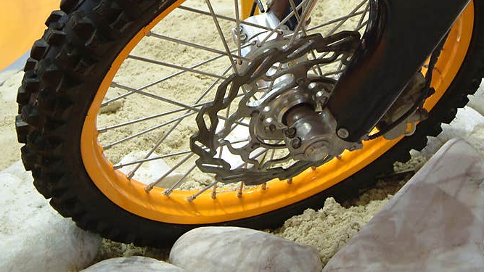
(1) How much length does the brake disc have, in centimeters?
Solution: Approximately 25 centimeters.
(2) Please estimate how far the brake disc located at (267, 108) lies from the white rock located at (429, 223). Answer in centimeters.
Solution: Approximately 27 centimeters.
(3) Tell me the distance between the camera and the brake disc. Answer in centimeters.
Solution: Approximately 148 centimeters.
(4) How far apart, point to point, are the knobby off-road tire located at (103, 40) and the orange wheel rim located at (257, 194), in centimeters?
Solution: Approximately 42 centimeters.
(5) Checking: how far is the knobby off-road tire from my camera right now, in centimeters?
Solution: Approximately 133 centimeters.
